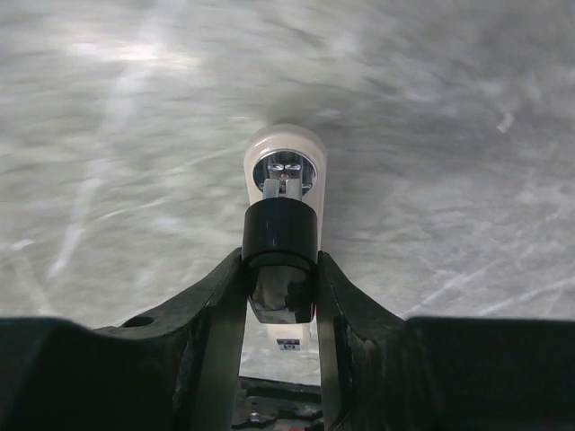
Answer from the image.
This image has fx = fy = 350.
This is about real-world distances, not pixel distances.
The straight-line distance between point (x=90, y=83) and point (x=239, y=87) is 6.9 centimeters.
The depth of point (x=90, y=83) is 16.1 centimeters.
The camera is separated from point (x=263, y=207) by 12.6 centimeters.
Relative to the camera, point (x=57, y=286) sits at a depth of 25.2 centimeters.
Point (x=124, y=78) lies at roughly 16.0 centimeters from the camera.
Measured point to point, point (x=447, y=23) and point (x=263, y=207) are 10.7 centimeters apart.
